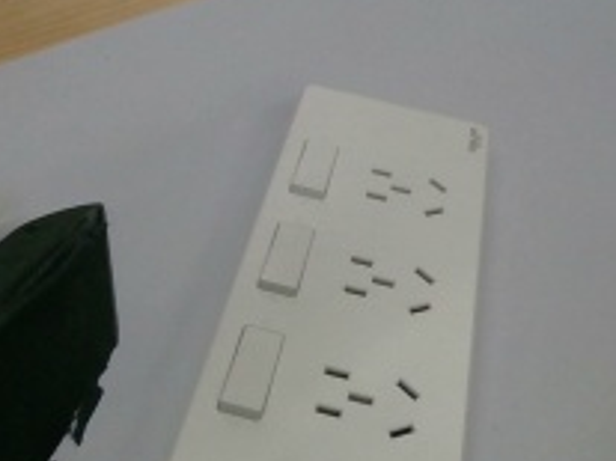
- the strip seen at column 346, row 328 z distance from camera (meters): 0.221
- 3D distance between the point at column 263, row 379 and the strip seen at column 346, row 328 (meters): 0.033
- est. distance the point at column 584, row 63 to the point at column 287, row 289 (meters): 0.239
- the point at column 272, row 150 depth value (meters): 0.296
- depth of the point at column 287, row 289 (meters): 0.225
- lens-to-point at column 233, row 123 distance (meters): 0.304
- the point at column 305, row 138 distance from lens (meters): 0.269
